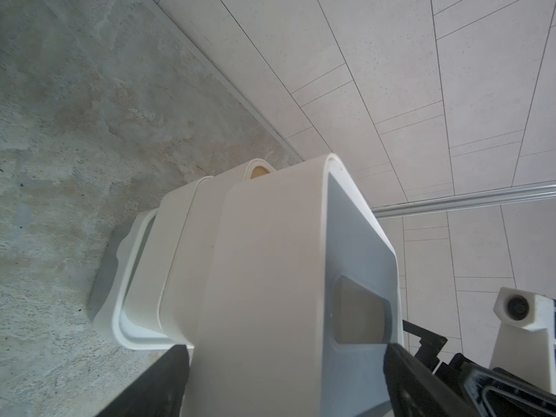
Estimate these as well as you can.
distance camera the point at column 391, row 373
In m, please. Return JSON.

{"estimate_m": 0.085}

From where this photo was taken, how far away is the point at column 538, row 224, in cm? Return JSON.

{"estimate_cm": 58.6}

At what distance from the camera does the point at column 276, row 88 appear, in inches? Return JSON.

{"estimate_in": 18.8}

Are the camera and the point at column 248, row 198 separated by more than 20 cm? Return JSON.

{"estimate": false}

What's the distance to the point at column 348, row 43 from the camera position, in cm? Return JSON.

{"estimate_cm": 38.4}

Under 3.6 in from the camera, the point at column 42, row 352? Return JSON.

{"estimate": false}

